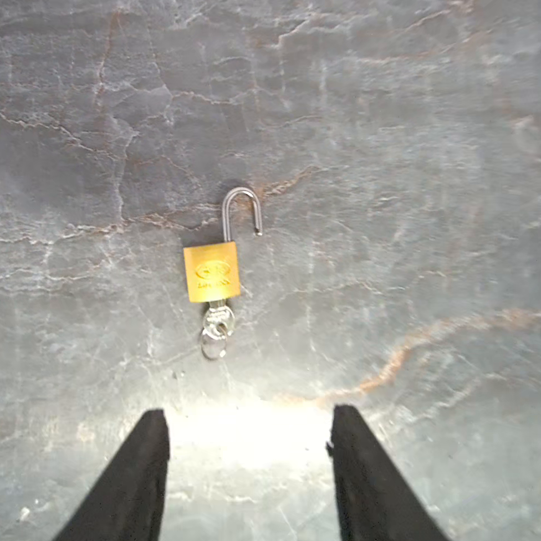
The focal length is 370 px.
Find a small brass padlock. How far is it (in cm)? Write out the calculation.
Location: (212, 267)
Edges: (184, 259), (238, 276)
Apparent size = √((238 - 184)² + (276 - 259)²) = 57 px
Actual size ≈ 2.6 cm
Depth = focal length · actual size / apparent size = 370 · 2.6 / 57 = 16.9 cm
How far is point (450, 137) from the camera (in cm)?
20.1
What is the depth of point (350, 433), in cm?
8.2
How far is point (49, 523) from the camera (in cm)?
17.7
